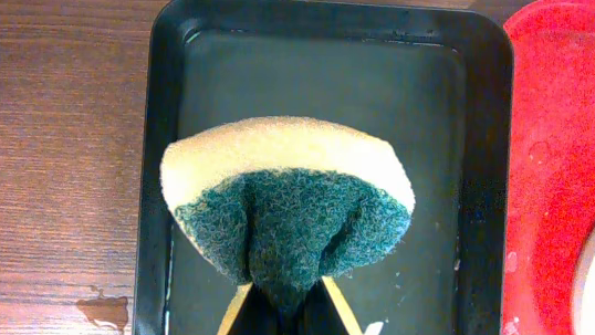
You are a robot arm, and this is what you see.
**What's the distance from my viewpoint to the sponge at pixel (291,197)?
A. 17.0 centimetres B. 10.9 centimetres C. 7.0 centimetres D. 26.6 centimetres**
C

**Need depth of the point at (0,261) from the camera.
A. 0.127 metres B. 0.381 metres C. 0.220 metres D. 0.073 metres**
C

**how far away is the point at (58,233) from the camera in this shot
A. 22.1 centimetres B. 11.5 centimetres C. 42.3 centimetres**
A

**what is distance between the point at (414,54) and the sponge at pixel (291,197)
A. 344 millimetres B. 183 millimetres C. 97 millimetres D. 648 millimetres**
B

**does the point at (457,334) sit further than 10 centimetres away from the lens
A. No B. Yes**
B

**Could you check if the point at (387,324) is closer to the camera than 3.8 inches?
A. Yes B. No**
B

